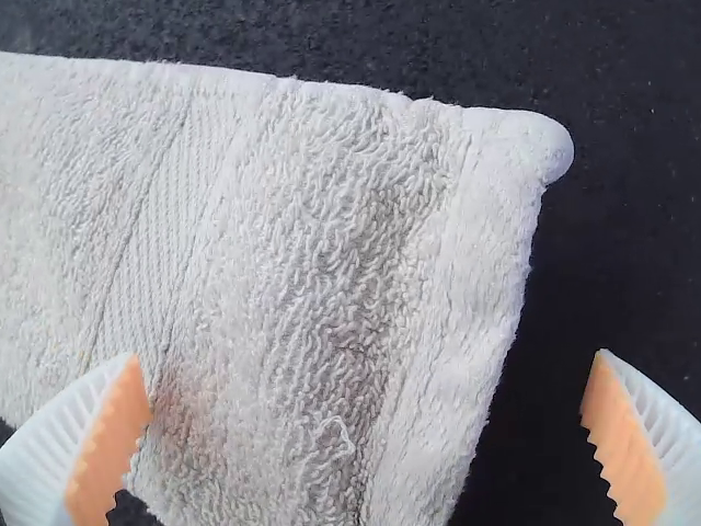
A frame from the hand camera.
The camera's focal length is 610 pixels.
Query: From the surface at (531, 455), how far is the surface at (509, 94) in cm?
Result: 9
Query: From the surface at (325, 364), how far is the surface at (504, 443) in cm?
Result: 4
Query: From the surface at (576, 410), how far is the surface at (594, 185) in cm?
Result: 5
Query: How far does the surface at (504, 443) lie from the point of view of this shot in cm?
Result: 13
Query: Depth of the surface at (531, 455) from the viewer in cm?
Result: 13
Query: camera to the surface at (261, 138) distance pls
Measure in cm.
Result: 14
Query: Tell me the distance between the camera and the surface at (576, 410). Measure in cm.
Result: 13
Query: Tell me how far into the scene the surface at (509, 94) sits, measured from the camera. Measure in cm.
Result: 14
